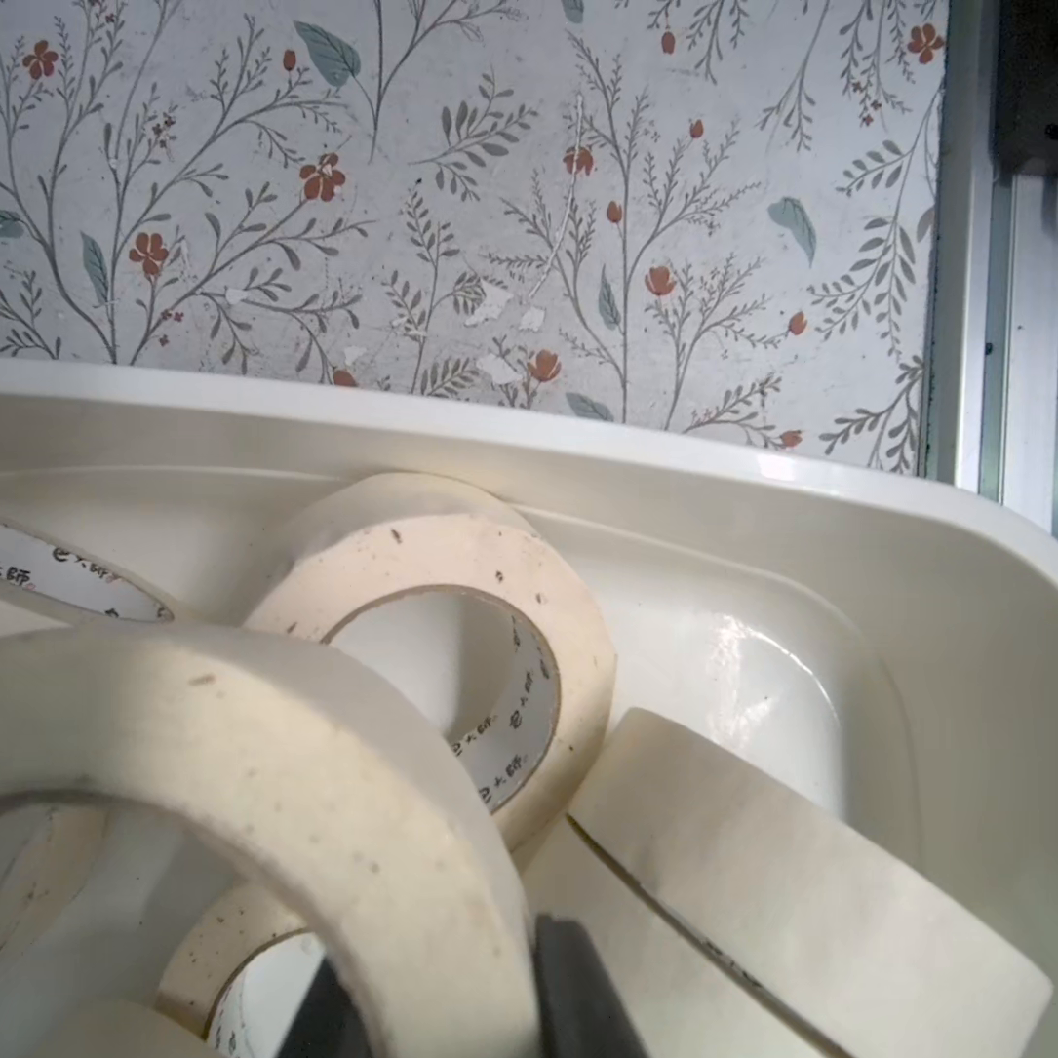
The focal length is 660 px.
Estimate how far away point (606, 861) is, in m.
0.173
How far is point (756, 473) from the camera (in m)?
0.166
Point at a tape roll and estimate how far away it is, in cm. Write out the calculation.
Location: (818, 912)
Edges: (759, 983), (866, 839)
Apparent size = √((866 - 759)² + (983 - 839)²) = 179 px
Real size ≈ 3.7 cm
Distance from the camera = focal length × real size / apparent size = 660 × 3.7 / 179 = 13.6 cm
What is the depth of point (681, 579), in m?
0.244
